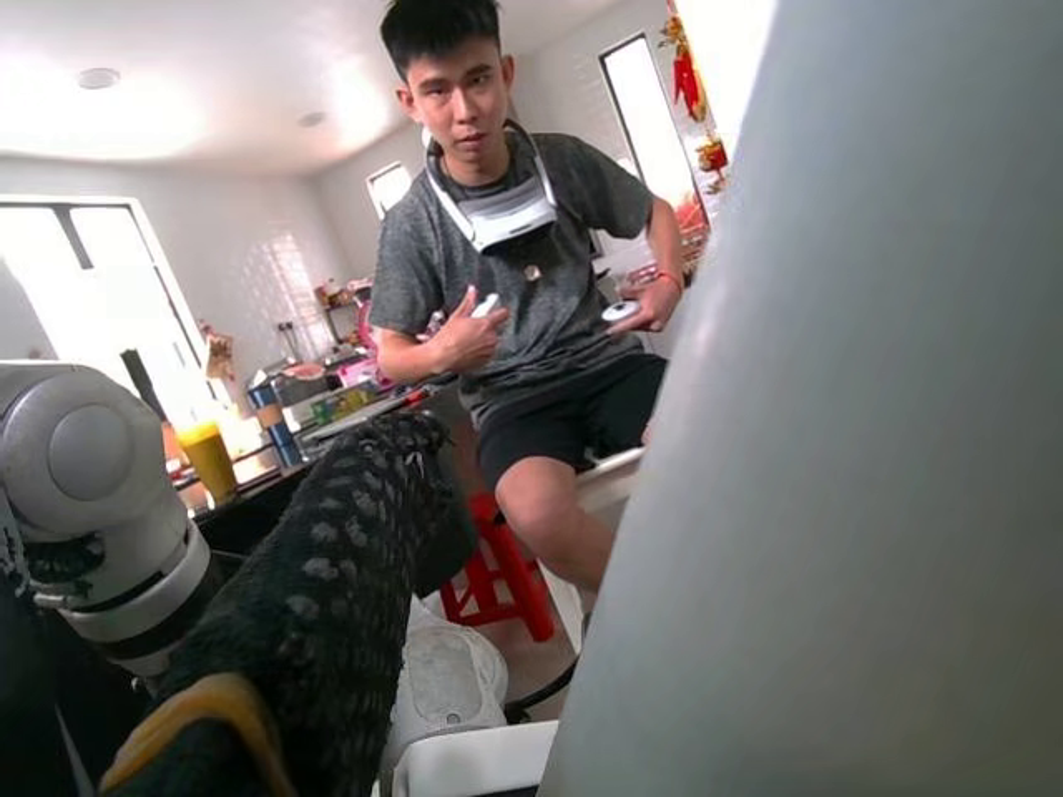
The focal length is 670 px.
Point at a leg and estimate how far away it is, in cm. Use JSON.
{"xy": [562, 535], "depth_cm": 91.1}
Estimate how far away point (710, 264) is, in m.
0.048
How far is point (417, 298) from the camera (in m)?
1.032
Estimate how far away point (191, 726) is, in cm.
6.3
